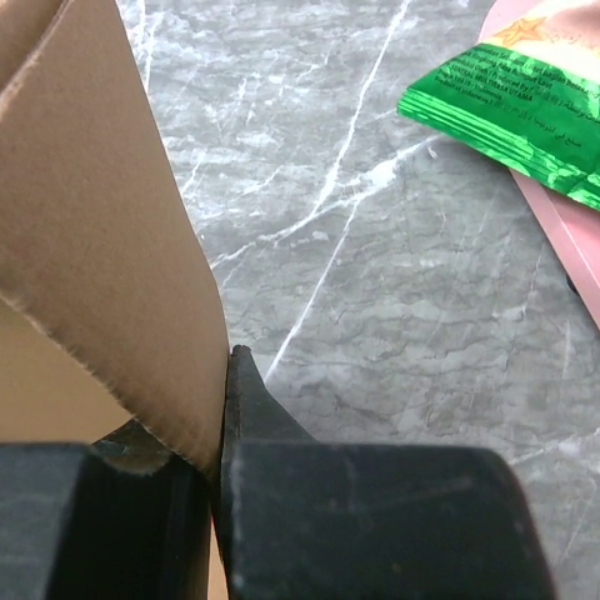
For a grab at the centre of this view, which way would the grab be too far relative to the green packet located at (x=536, y=99), right or left?
Answer:
left
For the green packet located at (x=536, y=99) to be kept by the crop, which half of the frame should be trimmed off, right or left?
Answer:
left
